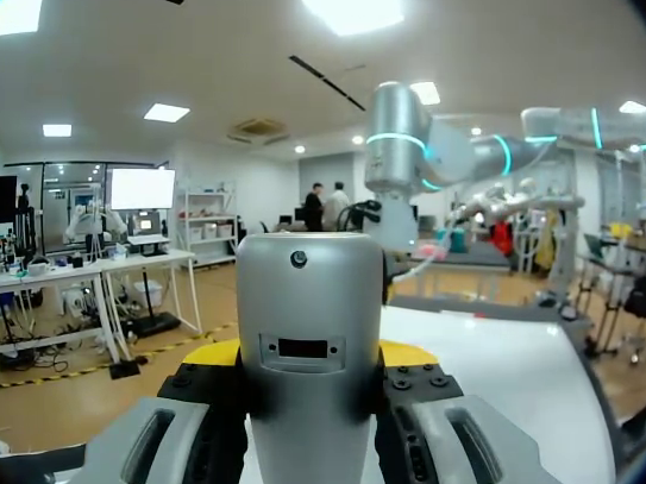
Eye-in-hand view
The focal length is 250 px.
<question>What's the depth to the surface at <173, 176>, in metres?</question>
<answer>1.95 m</answer>
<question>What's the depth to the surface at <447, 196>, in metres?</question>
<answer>4.70 m</answer>
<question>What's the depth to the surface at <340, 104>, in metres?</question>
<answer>3.19 m</answer>
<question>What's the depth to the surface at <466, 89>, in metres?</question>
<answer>2.36 m</answer>
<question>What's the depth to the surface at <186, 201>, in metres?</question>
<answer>4.02 m</answer>
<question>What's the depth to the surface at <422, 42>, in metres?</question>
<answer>1.63 m</answer>
